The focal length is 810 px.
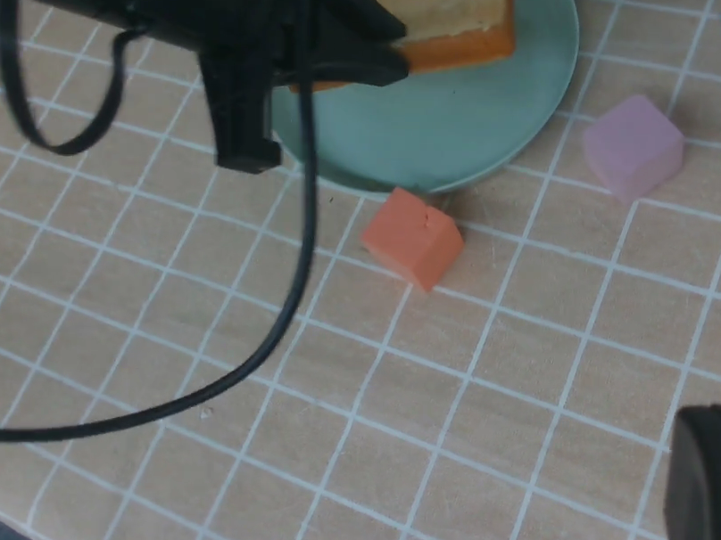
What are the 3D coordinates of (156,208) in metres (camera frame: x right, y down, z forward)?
(-0.123, -0.038, 0.504)

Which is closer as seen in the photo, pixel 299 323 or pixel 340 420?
pixel 340 420

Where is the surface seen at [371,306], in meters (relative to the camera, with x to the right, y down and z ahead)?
(0.006, 0.020, 0.435)

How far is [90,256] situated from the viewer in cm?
50.5

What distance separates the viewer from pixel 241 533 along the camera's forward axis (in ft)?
1.342

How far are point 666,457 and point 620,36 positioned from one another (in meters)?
0.237

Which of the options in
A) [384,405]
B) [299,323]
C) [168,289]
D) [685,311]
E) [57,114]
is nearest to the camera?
[685,311]

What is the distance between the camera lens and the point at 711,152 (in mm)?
408

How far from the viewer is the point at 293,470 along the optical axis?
41.3 centimetres

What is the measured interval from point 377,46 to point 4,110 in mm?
316

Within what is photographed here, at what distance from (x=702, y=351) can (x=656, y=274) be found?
0.145 ft

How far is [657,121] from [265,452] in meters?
0.258

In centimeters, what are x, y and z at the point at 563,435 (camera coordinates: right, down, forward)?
(9.6, 7.9, 37.8)

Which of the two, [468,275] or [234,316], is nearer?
[468,275]

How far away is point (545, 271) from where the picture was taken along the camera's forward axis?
0.411 meters

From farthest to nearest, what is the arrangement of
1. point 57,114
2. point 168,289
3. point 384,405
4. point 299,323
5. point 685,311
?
point 57,114
point 168,289
point 299,323
point 384,405
point 685,311

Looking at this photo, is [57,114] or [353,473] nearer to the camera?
[353,473]

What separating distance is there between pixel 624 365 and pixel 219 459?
211mm

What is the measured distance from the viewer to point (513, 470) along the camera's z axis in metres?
0.379

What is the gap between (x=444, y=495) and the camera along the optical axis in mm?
385

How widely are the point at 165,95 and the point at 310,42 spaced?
213 mm

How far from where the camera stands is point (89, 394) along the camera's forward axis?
1.533ft

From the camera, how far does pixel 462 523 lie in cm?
37.7
